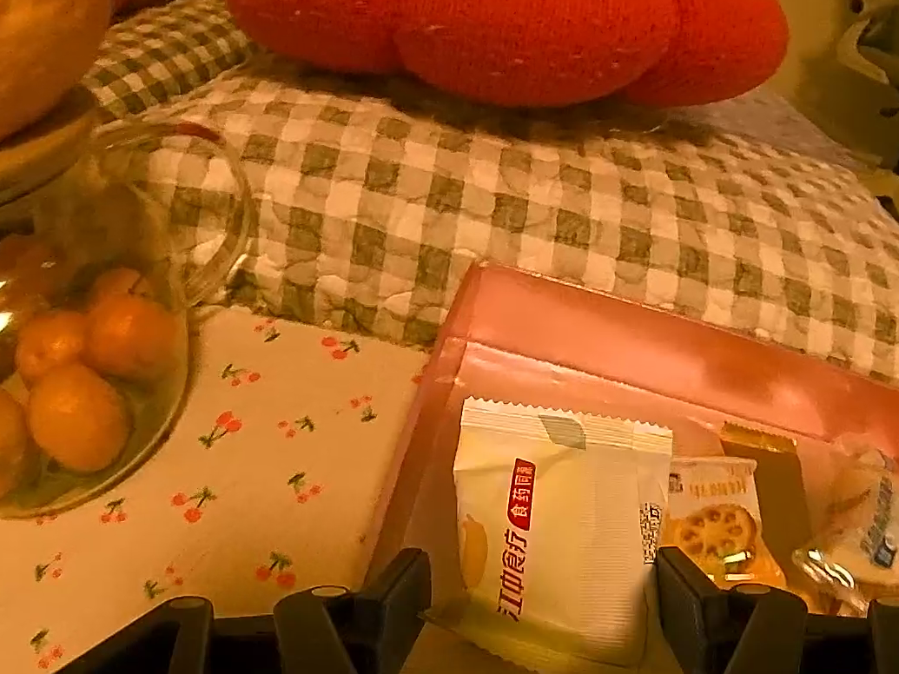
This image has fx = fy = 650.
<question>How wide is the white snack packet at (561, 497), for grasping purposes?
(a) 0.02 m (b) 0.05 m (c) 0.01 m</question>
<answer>b</answer>
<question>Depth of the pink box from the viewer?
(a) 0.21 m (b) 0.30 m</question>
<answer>b</answer>
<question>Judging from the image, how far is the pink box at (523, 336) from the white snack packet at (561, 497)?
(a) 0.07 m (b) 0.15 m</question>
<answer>b</answer>
